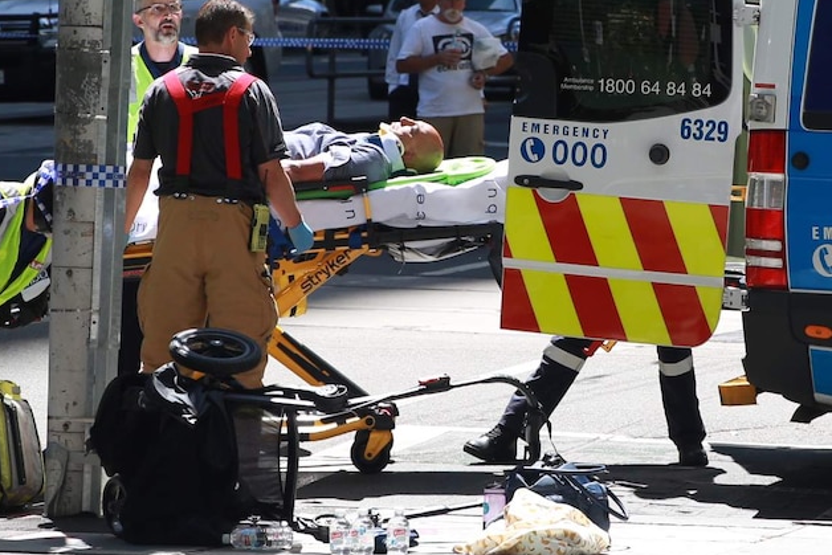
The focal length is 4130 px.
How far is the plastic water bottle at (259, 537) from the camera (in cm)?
1303.1
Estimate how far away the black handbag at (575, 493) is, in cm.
1310.9
